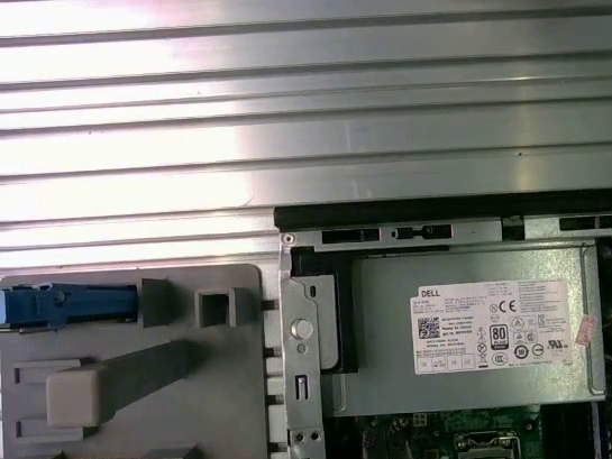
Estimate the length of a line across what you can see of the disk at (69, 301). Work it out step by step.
Real size ≈ 2.3 cm
Endpoints: (69, 284), (69, 323)
Apparent size = 323 - 284 = 39 px
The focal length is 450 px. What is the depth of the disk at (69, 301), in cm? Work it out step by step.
Depth = focal length · real size / apparent size = 450 · 2.3 / 39 = 26.5 cm
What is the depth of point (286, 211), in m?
0.20
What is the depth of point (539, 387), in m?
0.21
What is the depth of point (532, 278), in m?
0.22
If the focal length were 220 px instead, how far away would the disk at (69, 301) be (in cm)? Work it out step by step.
Depth = focal length · real size / apparent size = 220 · 2.3 / 39 = 13.0 cm
